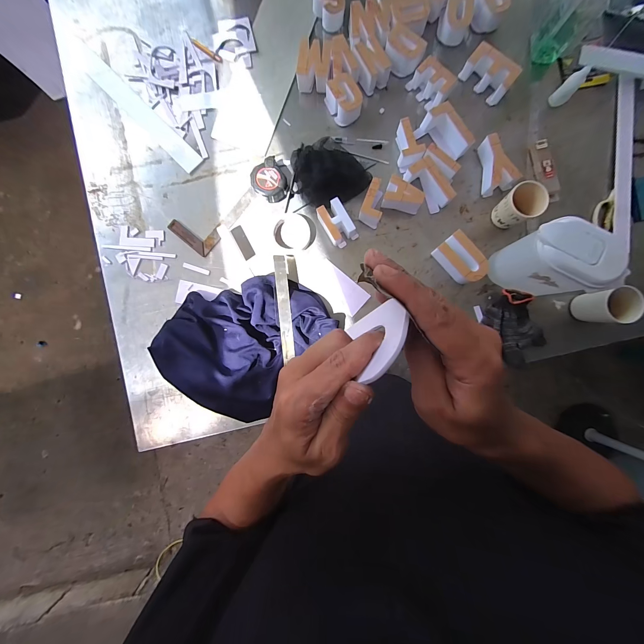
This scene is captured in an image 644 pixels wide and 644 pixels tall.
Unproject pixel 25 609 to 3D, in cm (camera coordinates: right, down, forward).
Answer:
(-147.2, 143.1, 137.7)

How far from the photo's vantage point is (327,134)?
2.180 ft

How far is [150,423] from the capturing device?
638 mm

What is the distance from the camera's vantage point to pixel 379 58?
63.5 cm

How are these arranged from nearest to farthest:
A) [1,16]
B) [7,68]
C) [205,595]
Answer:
[205,595] → [1,16] → [7,68]

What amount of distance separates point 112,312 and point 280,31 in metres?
0.781

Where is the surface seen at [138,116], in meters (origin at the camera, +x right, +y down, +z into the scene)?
(-0.442, -0.495, 0.668)

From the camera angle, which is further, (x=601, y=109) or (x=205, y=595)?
(x=601, y=109)

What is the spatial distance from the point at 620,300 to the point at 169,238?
0.966 metres

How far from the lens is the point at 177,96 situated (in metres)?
0.669

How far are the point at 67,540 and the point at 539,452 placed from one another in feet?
7.333

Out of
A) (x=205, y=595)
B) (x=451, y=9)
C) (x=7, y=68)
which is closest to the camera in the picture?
(x=205, y=595)

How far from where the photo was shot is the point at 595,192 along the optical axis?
654mm

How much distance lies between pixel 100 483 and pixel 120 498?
0.139 m

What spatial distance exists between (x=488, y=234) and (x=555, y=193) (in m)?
0.168

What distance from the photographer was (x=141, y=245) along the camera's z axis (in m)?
0.651

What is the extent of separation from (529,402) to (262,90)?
172.8cm

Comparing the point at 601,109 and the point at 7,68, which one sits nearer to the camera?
the point at 601,109

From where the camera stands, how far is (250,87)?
2.180ft

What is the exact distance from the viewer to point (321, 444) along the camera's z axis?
0.184 metres

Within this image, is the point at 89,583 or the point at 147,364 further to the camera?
the point at 89,583

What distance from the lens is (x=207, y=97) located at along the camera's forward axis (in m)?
0.670

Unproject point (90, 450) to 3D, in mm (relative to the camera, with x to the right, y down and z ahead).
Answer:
(-1244, 691, 1489)
